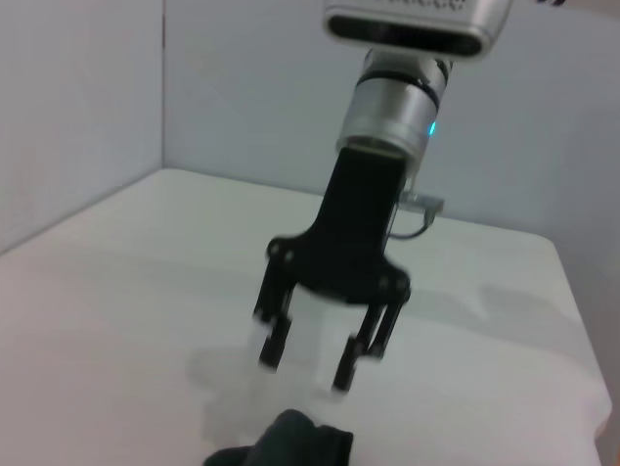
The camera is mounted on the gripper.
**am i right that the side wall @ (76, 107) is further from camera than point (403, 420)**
Yes

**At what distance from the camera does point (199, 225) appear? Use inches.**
30.2 inches

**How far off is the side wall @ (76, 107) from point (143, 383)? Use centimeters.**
39.0 centimeters

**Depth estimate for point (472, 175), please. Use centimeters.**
86.8 centimeters

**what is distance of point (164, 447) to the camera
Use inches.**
16.1 inches

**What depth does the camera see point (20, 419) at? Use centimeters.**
41.8 centimeters

